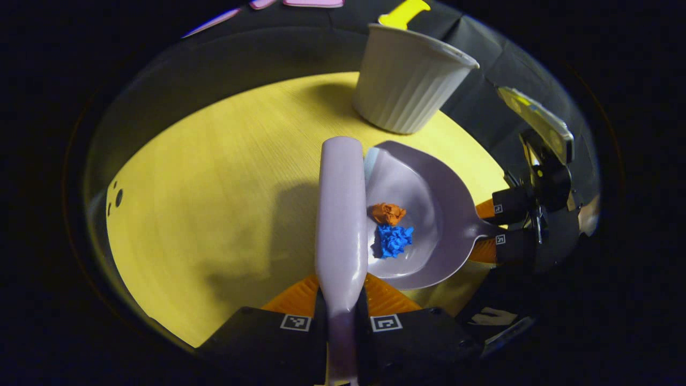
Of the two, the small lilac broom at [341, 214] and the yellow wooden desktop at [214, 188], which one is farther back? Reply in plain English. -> The yellow wooden desktop.
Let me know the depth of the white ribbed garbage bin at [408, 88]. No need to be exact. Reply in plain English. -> Roughly 19 cm from the viewpoint.
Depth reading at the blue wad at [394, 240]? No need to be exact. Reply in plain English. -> It's about 20 cm away.
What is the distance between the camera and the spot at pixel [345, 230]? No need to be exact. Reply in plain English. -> The camera is 11 cm from the spot at pixel [345, 230].
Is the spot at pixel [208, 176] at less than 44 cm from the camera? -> Yes
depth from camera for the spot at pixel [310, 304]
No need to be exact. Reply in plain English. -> I'd estimate 8 cm.
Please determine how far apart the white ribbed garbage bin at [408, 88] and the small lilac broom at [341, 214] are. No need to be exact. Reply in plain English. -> Straight line: 23 cm.
